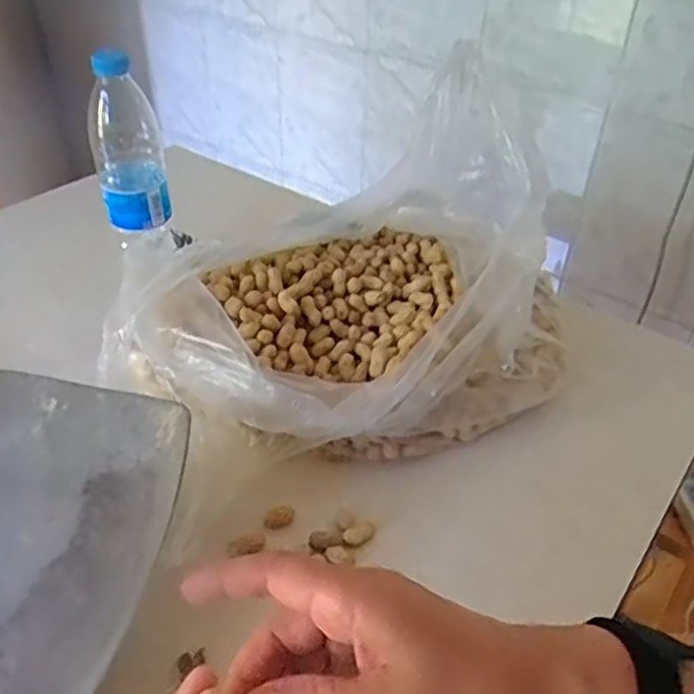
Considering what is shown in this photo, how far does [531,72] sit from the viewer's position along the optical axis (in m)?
0.951

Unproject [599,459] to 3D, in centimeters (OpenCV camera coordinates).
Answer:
(19.0, 8.4, 49.4)

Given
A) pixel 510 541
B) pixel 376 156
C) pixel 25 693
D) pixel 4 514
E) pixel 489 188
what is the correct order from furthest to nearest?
pixel 376 156
pixel 489 188
pixel 510 541
pixel 4 514
pixel 25 693

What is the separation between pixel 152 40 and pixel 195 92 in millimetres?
138

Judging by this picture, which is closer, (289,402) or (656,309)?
(289,402)

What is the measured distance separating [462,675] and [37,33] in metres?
1.657

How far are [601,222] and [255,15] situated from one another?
737 mm

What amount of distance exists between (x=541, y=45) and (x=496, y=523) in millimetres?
736

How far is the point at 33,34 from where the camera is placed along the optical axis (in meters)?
1.471

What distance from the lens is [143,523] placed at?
39.3 cm

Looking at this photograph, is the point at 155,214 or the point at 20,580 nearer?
the point at 20,580

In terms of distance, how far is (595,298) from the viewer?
1.081 meters

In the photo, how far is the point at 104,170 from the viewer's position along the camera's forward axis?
59.8 cm

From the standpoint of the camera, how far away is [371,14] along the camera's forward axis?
43.17 inches

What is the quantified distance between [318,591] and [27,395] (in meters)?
0.265

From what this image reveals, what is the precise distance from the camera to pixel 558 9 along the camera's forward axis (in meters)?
0.897

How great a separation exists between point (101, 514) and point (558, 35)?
84.3 cm

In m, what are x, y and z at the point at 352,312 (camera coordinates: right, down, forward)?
(0.005, -0.029, 0.543)

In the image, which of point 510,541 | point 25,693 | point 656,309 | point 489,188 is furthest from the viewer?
point 656,309

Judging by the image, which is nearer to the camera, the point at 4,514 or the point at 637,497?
the point at 4,514

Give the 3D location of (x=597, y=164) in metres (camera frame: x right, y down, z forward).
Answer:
(0.385, -0.281, 1.008)

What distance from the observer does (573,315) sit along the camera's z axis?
0.587 meters

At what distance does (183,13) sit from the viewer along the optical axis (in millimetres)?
1328
